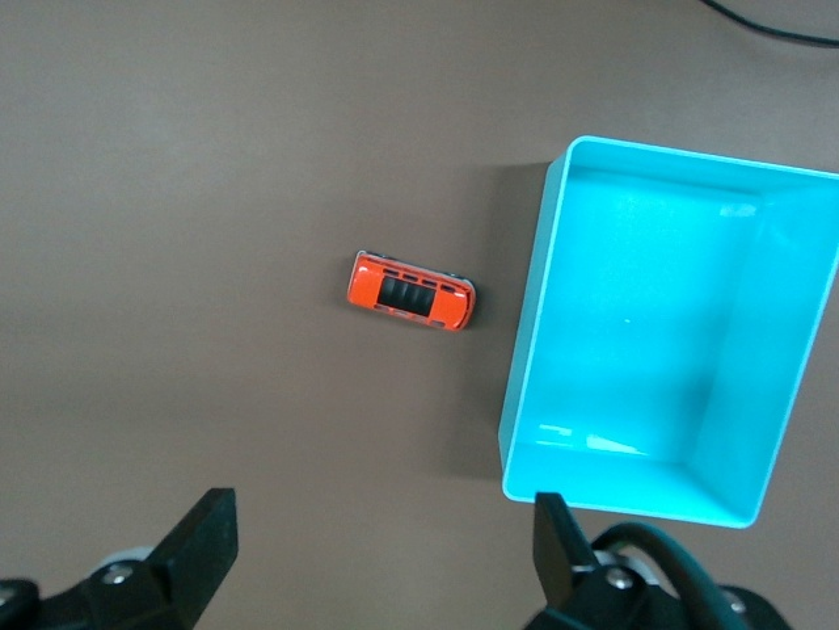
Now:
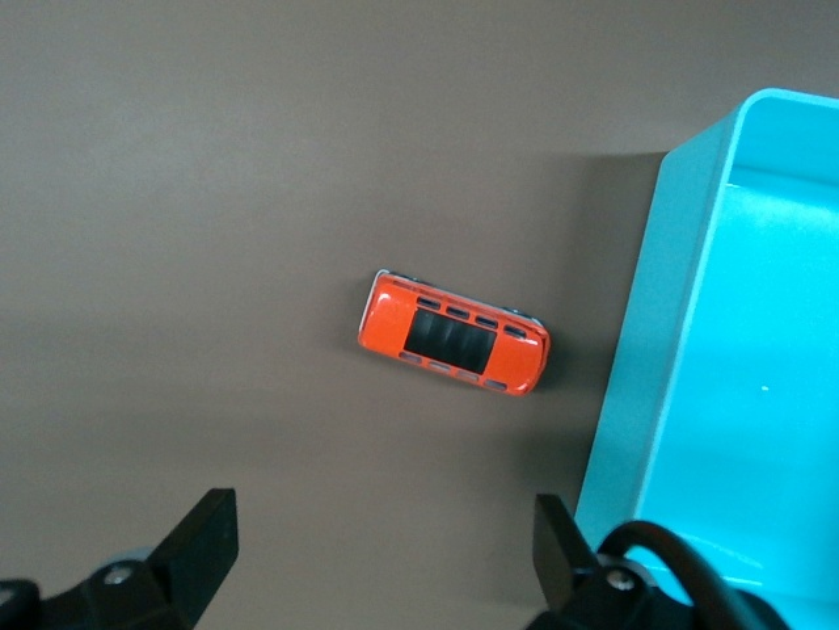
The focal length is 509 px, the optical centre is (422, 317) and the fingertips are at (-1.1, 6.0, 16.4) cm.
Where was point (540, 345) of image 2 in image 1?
[466, 297]
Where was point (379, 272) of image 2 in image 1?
[359, 252]
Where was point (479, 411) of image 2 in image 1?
[428, 341]
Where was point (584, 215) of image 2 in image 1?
[497, 207]
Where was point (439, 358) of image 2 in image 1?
[400, 308]
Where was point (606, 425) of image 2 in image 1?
[514, 346]
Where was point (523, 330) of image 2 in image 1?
[454, 287]
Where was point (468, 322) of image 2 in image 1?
[417, 284]
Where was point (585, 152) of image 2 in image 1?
[496, 163]
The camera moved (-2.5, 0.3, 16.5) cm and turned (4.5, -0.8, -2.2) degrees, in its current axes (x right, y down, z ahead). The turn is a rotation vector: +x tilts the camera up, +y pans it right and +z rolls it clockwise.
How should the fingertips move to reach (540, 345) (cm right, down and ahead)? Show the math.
Match in image 1: (466, 297)
Lens distortion: small
Without the rotation = (466, 297) rotated by (-4.5, 0.8, 2.2) degrees = (473, 339)
Disparity in x = 473 - 540 = -67 px
Pixels from centre = 473 - 422 = 51 px
Depth = (focal length * move right - pixels from centre * move ahead) / disparity = (509 * (-2.5) - 51 * 16.5) / (-67) = (-1272.5 - 841.5) / (-67) = -2114 / (-67) = 31.6 cm
Right of the camera = (x - centre x) * depth / focal length = (540 - 422) * 31.6 / 509 = 7.3 cm
Down from the camera = (y - centre y) * depth / focal length = (345 - 317) * 31.6 / 509 = 1.7 cm
From the fingertips = (right, down, depth) - fingertips = (7.3, 1.7, 31.6) - (-1.1, 6.0, 16.4) = (8.4, -4.3, 15.2) cm
If I closed now, would that point be between the fingertips? no
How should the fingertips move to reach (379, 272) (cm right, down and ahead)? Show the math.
Match in image 1: (359, 252)
Lens distortion: small
Without the rotation = (359, 252) rotated by (-4.5, 0.8, 2.2) degrees = (368, 290)
Disparity in y = 290 - 272 = 18 px
Pixels from centre = 290 - 317 = -27 px
Depth = (focal length * move down - pixels from centre * move ahead) / disparity = (509 * 0.3 - (-27) * 16.5) / 18 = (152.7 - (-445.5)) / 18 = 598.2 / 18 = 33.2 cm
Right of the camera = (x - centre x) * depth / focal length = (379 - 422) * 33.2 / 509 = -2.8 cm
Down from the camera = (y - centre y) * depth / focal length = (272 - 317) * 33.2 / 509 = -2.9 cm
From the fingertips = (right, down, depth) - fingertips = (-2.8, -2.9, 33.2) - (-1.1, 6.0, 16.4) = (-1.7, -8.9, 16.8) cm
If I closed now, would that point be between the fingertips? no
